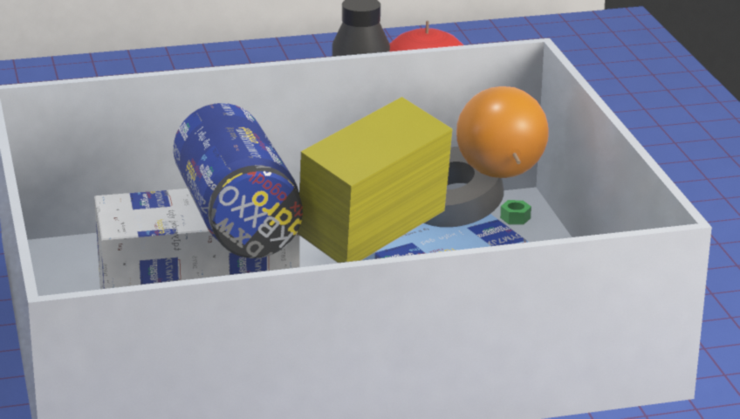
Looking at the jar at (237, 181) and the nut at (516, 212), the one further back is the nut.
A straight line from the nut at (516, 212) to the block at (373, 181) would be 1 foot long.
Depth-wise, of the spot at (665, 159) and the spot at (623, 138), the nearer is the spot at (623, 138).
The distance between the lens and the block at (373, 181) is 4 feet.
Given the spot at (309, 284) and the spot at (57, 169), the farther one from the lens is the spot at (57, 169).
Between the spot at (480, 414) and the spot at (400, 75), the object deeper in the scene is the spot at (400, 75).
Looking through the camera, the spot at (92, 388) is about 4 feet away.
